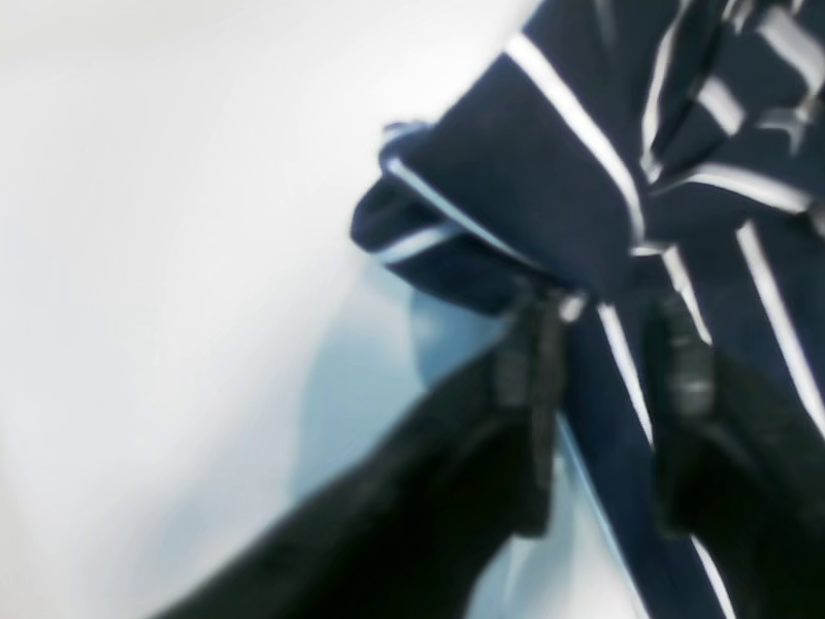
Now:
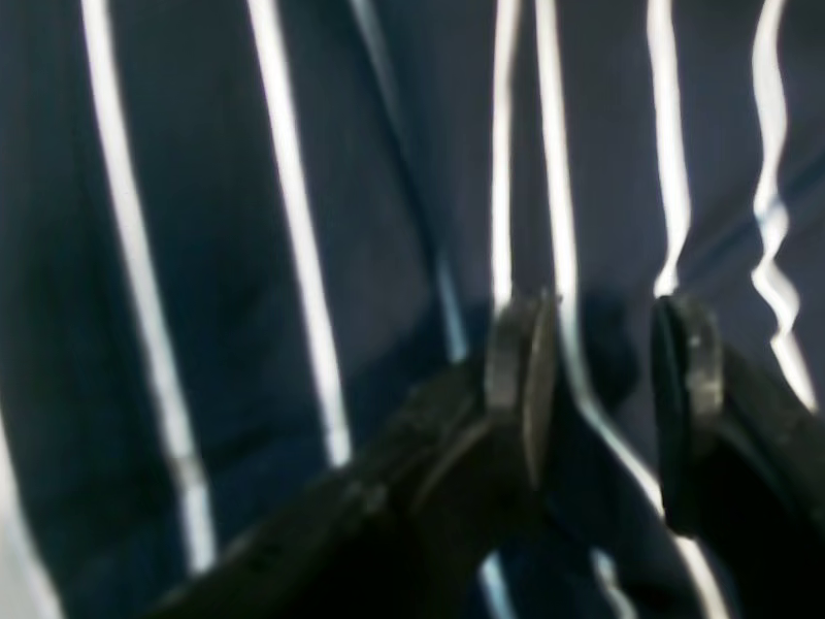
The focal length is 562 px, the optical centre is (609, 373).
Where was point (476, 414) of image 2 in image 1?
on the gripper
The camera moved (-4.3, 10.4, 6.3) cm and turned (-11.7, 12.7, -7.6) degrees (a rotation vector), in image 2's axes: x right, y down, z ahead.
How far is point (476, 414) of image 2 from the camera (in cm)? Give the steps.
In image 1: it moves with the camera, so can't triangulate
Depth by eye ≈ 8.2 cm
